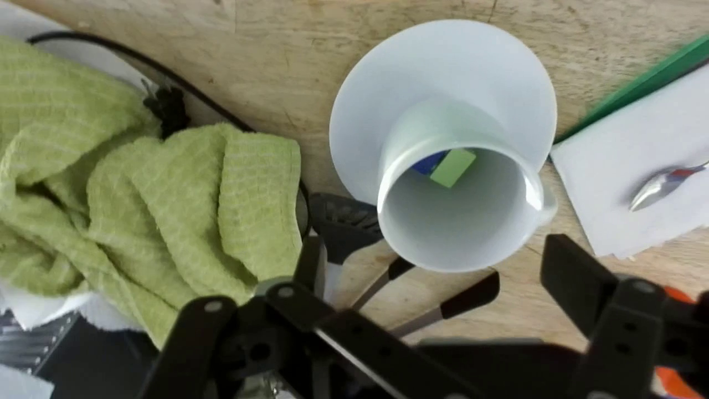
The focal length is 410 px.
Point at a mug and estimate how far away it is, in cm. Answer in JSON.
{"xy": [456, 228], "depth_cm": 28.3}
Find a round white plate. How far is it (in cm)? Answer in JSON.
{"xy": [456, 59], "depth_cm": 27.9}
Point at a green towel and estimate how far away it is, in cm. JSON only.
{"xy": [146, 219], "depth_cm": 30.2}
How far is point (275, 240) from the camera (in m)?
0.352
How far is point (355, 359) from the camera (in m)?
0.082
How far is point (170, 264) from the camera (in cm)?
32.4
